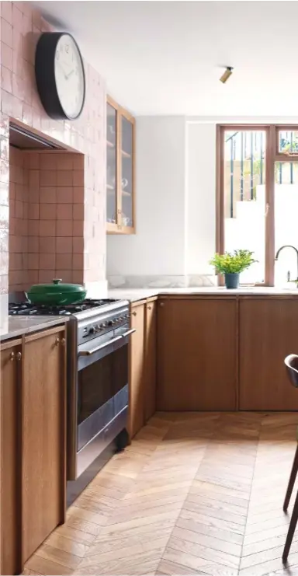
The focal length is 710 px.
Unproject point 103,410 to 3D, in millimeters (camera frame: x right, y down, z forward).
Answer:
(-215, 581, 3340)

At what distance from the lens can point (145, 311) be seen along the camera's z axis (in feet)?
14.5

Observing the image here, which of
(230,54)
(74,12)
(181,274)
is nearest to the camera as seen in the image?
(74,12)

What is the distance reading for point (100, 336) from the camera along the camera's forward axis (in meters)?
3.24

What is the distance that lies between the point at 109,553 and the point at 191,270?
340 centimetres

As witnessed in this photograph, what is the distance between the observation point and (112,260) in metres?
5.70

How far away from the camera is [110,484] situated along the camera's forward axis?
10.9ft

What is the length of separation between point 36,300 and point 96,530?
42.0 inches

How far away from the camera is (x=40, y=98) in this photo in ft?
11.0

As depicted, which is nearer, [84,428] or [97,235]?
[84,428]

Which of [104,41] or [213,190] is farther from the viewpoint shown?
[213,190]

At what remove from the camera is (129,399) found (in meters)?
3.99

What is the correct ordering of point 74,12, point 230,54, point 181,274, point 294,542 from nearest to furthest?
point 294,542
point 74,12
point 230,54
point 181,274

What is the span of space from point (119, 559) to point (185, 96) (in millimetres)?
3398

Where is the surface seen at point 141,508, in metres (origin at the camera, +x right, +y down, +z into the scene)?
(-0.03, 0.94, 3.01)

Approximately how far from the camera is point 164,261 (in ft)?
18.5

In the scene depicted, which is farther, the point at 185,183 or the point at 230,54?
the point at 185,183

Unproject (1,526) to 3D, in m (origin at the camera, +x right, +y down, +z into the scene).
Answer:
(-0.45, 0.72, 2.14)

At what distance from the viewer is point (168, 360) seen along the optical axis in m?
4.85

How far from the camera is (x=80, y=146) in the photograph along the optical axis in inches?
157

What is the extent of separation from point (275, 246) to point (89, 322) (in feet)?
10.0

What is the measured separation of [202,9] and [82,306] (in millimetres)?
1485

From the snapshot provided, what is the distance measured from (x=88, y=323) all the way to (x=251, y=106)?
9.51 feet
